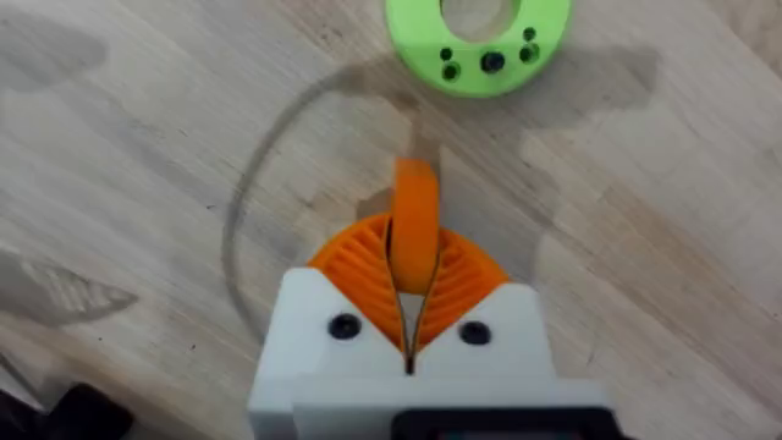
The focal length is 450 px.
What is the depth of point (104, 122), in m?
0.246
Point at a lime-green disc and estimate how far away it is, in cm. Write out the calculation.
Position in the image: (471, 69)
Edge pixels: (397, 48), (556, 48)
Size in the image = 556 − 397 = 159 px
True size ≈ 7.5 cm
Depth = focal length × true size ÷ size in the image = 450 × 7.5 ÷ 159 = 21.2 cm
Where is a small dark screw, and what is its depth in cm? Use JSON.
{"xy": [346, 323], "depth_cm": 14.1}
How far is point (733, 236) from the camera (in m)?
0.258
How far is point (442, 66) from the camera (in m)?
0.216
